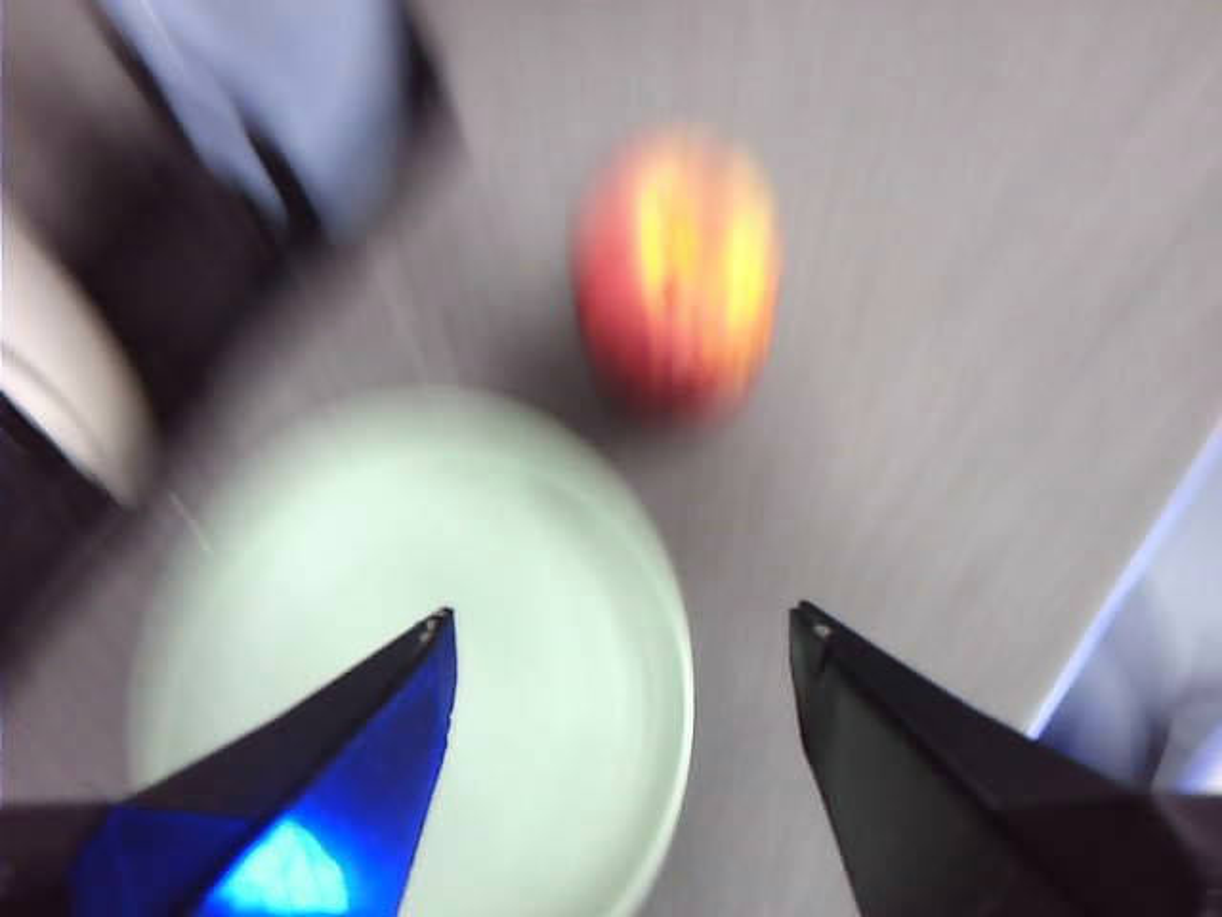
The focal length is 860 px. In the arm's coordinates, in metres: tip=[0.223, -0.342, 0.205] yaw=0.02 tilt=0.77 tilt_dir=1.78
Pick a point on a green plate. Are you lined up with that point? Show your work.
Green plate: at (417, 501)
Going straight down, the gripper lands at: (736, 759)
Gap right in the picture ≈ -0.123 m
Gap up in the picture ≈ 0.100 m
Picture right, in the arm's axes = (cos(yaw), sin(yaw)) = (cos(0.02), sin(0.02)) = (1.000, 0.020)
Picture up, in the arm's axes = (-sin(yaw), cos(yaw)) = (-0.020, 1.000)
Move = gap right × picture right + gap up × picture up = -0.123 × (1.000, 0.020) + 0.100 × (-0.020, 1.000) = (-0.125, 0.098) m
New position = tip + move = (0.223, -0.342) + (-0.125, 0.098) = (0.098, -0.244) m
Length of the move = √((-0.125)² + 0.098²) = 0.159 m
Lined up (within 0.02 m)? 0.159 ≥ 0.02, so no
